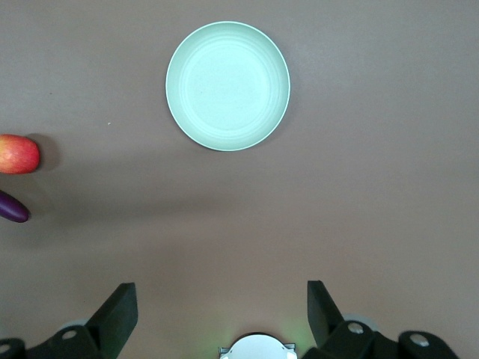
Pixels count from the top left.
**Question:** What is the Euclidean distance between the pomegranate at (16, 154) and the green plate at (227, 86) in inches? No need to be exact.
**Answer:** Around 16 in.

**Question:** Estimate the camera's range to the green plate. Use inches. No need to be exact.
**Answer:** Around 21 in.

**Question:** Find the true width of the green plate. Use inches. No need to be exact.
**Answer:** Around 9 in.

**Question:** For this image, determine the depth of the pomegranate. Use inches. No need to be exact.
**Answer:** Around 20 in.

